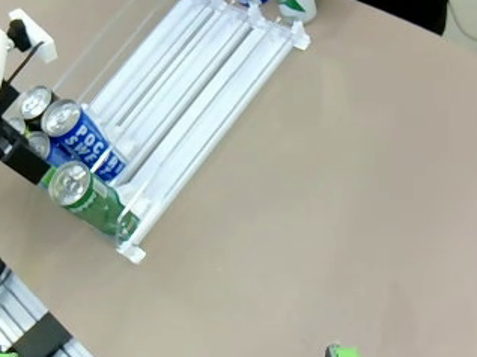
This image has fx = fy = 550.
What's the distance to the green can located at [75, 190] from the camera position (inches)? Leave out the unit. 22.9
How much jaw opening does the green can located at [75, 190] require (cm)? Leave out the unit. 4.7
